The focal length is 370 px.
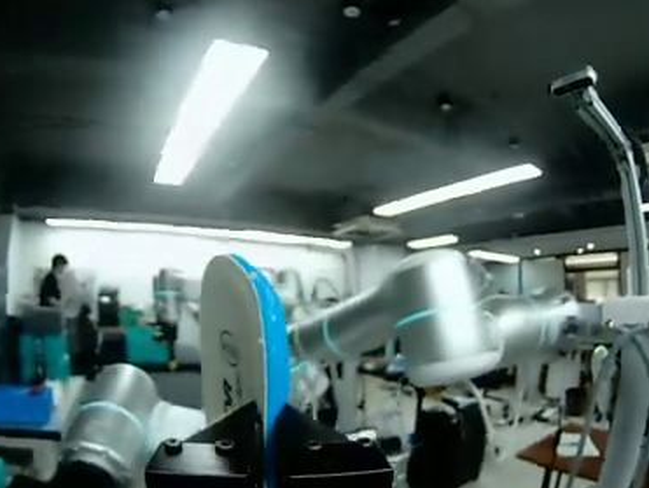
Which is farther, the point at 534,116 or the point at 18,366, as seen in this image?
the point at 534,116

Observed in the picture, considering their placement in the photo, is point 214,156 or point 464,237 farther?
point 464,237

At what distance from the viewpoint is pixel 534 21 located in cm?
212.9

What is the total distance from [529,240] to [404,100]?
4728 millimetres

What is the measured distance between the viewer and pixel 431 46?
6.952 ft

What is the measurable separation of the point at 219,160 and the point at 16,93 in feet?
8.47

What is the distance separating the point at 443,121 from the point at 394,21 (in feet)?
7.00

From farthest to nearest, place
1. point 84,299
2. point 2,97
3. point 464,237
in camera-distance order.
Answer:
point 464,237 → point 84,299 → point 2,97

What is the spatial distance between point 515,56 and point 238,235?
481.0 cm

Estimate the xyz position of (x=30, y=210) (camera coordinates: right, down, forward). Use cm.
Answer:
(-434.0, -61.8, 426.5)

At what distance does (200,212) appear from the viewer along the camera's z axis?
220.27 inches

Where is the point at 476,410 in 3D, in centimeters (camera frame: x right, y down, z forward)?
(101.6, 102.3, 207.0)

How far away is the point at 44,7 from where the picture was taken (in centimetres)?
161.1

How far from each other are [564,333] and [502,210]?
6.25 meters

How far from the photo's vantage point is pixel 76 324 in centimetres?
437.7

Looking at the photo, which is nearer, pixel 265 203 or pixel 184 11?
pixel 184 11

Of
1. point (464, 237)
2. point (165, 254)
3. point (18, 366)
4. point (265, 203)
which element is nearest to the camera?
point (18, 366)

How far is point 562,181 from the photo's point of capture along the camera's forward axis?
526.3 cm

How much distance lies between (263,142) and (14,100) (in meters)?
2.78

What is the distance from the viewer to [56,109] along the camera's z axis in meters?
2.91

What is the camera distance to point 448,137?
4050 mm

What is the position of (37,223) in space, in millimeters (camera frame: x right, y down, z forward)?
(-4436, -441, 4535)

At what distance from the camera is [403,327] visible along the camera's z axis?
481mm
